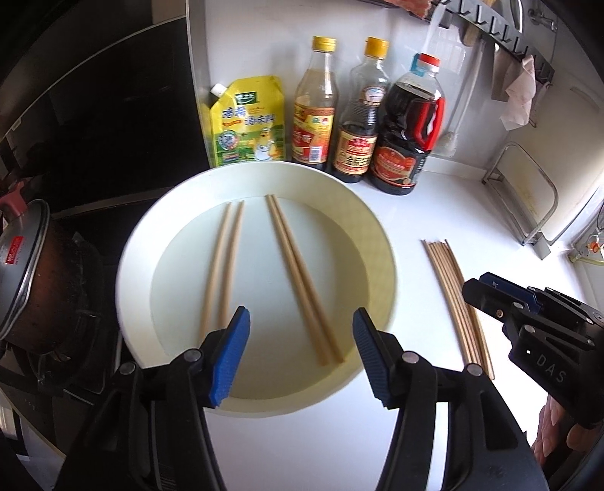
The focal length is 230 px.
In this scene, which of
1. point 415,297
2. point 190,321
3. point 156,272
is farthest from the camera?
point 415,297

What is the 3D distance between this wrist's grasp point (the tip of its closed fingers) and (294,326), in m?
0.106

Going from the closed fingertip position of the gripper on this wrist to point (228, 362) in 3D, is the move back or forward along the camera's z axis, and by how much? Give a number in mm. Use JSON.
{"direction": "back", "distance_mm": 49}

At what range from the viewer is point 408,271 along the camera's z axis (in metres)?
0.303

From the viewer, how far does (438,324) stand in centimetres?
25.8

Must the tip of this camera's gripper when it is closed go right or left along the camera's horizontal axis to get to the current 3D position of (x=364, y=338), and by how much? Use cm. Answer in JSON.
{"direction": "right", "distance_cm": 2.8}

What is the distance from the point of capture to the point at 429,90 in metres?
0.240

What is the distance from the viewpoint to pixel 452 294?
10.98 inches

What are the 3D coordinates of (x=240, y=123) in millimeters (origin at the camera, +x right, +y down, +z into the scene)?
(-103, -218, 337)

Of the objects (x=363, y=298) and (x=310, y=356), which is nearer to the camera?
(x=310, y=356)

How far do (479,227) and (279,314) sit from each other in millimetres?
431

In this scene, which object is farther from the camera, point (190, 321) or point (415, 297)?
point (415, 297)

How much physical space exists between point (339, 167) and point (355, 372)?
0.329 meters

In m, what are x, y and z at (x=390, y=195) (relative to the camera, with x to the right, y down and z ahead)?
(0.162, -0.104, 0.392)

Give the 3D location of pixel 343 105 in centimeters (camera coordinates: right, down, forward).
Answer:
(6.8, -24.0, 31.8)

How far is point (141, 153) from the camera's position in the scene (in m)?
0.287

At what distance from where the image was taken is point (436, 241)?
338 millimetres

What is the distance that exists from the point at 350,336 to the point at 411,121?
1.047ft

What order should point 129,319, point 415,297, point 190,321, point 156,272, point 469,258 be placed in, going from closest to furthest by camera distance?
point 129,319
point 190,321
point 156,272
point 415,297
point 469,258

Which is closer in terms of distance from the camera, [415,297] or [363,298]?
[363,298]

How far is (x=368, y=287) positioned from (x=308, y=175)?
0.160 metres

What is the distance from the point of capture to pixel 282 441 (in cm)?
17.4

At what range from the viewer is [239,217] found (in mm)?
300

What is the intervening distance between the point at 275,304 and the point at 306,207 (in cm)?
14.8

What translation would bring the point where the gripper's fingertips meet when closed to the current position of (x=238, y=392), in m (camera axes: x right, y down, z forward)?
(-0.060, 0.098, 0.054)

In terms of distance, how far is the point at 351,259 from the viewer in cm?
27.9

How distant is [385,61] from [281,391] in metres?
0.489
